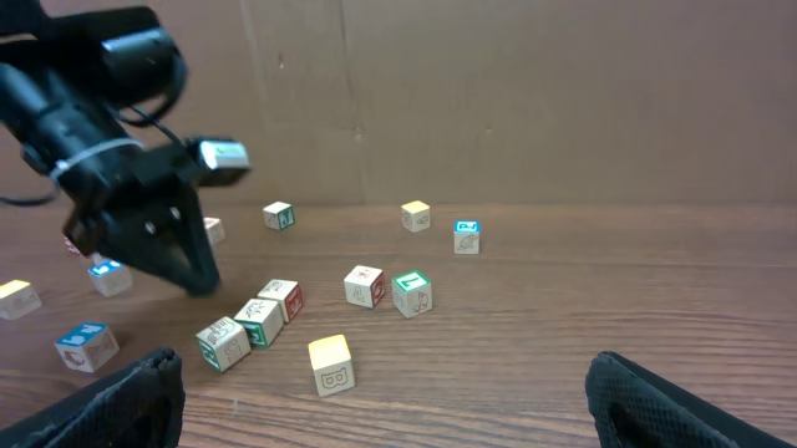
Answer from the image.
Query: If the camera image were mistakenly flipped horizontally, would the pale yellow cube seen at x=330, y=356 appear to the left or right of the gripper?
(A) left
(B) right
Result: B
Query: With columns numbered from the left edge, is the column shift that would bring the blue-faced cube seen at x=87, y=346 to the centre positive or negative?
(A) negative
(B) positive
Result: B
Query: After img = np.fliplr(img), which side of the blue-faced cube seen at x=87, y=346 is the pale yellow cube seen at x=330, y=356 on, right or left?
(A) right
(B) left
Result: B
